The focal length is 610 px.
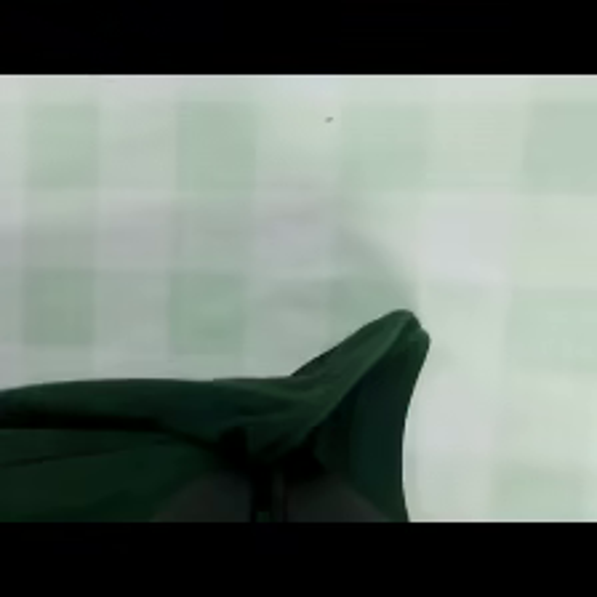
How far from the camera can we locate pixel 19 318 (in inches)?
13.16

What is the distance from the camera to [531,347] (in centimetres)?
28.6

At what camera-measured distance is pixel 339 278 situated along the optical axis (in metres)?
0.300

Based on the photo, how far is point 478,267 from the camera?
287mm

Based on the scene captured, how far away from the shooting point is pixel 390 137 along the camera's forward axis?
288 mm

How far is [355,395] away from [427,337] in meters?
0.048

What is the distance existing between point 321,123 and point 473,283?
0.105m

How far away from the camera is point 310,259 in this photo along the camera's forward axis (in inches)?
11.89

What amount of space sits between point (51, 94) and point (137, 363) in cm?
14.6

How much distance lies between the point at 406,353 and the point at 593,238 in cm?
9.7

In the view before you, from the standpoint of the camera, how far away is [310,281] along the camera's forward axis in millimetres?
303

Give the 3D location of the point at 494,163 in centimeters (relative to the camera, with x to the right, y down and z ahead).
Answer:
(10.8, -7.7, 28.1)

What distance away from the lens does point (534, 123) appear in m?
0.276

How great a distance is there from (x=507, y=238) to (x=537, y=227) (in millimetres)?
13

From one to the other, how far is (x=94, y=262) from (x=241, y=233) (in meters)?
0.081

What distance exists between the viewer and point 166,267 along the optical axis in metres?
0.316

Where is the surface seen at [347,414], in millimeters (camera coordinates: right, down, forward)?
(40, 38, 279)

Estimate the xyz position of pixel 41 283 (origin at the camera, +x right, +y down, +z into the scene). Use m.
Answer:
(-0.118, -0.026, 0.330)
